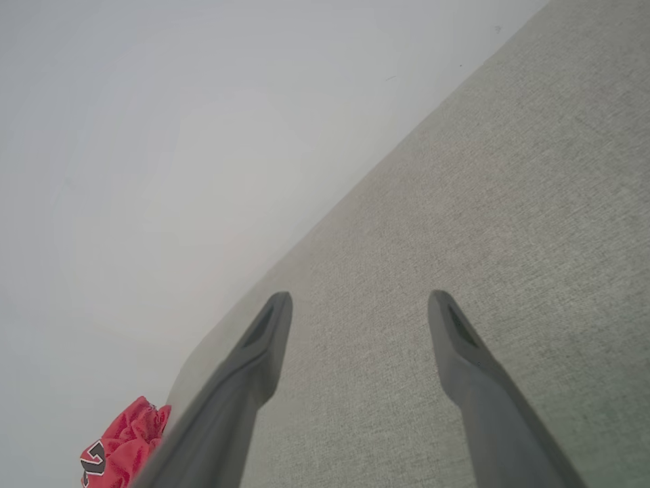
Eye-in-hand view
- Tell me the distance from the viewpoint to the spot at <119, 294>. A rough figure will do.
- 816 mm
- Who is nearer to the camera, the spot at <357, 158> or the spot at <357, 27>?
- the spot at <357, 27>
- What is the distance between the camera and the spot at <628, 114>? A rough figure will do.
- 158 mm
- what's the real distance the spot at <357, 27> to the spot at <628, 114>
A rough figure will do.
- 407 mm
